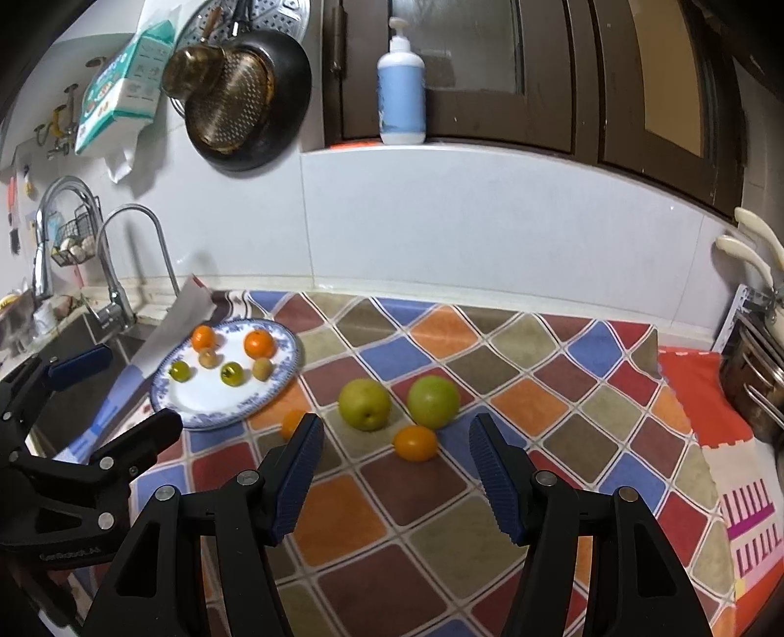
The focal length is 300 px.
Looking at this photo, is the plate seen at (x=205, y=403) or the small orange seen at (x=415, y=443) farther from where the picture was taken?
=> The plate
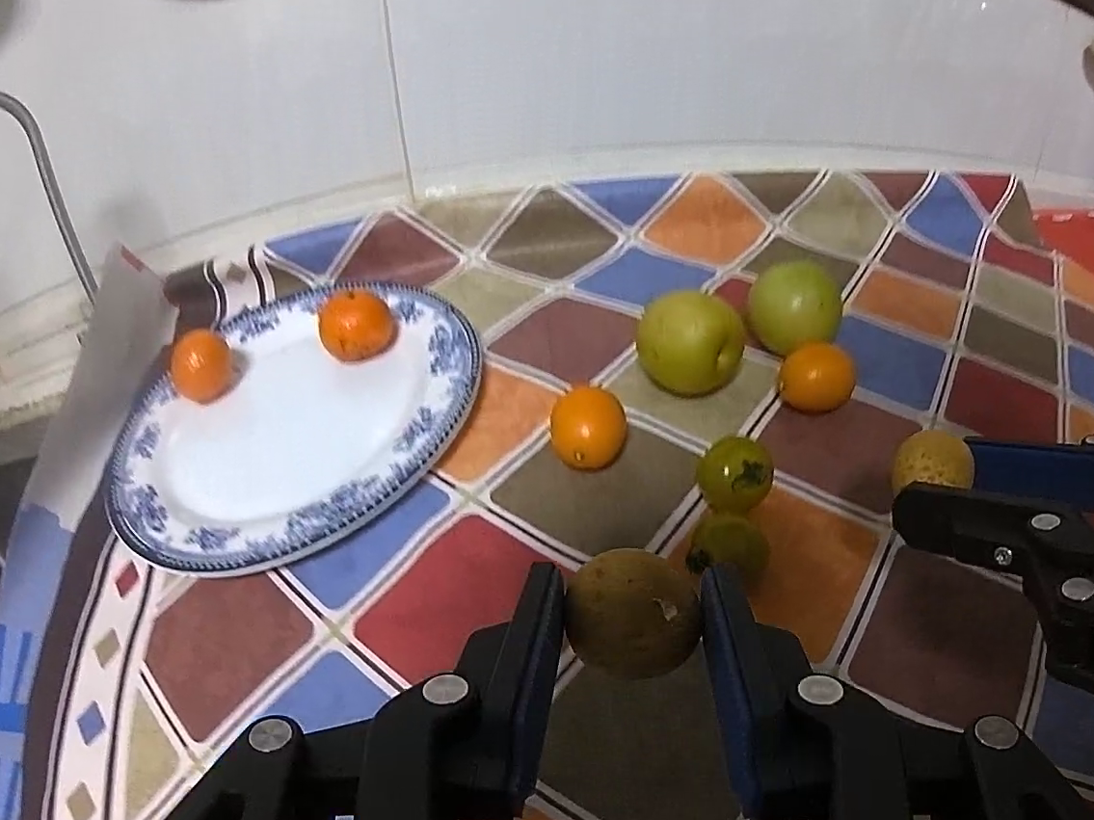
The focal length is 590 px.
Looking at this photo, is the green fruit seen at (x=736, y=467) or the brownish-yellow fruit seen at (x=629, y=611) farther from where the picture was taken?
=> The green fruit
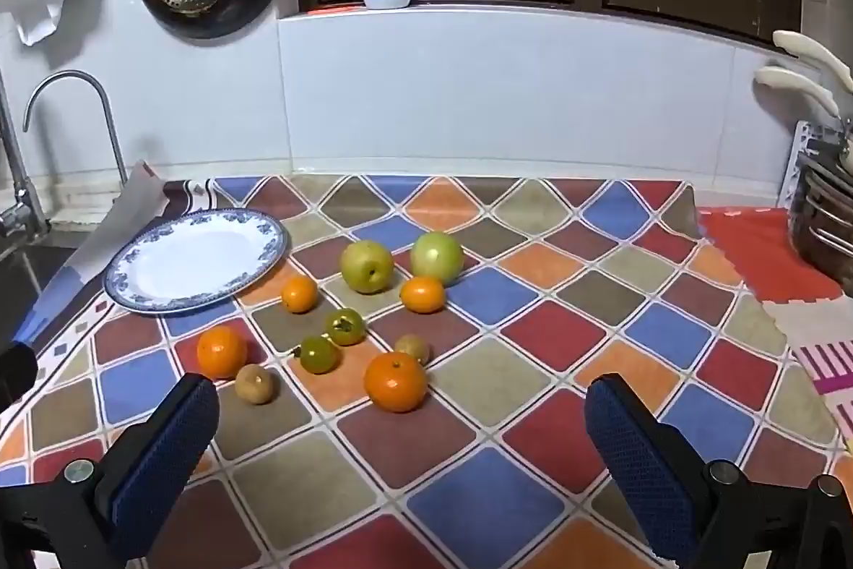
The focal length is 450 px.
Looking at this photo, is the plate seen at (x=188, y=262) or the faucet seen at (x=24, y=217) farther from where the picture was taken?
=> The faucet
